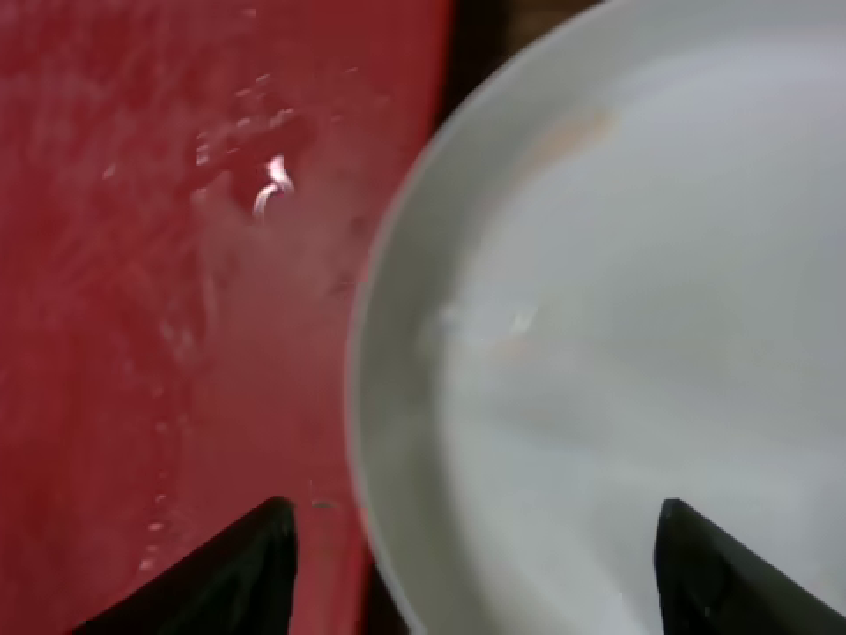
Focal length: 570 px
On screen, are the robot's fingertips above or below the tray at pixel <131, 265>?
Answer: Below
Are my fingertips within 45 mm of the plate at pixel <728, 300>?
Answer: No
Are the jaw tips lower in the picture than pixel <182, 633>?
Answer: No
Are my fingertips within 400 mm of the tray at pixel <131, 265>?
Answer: Yes
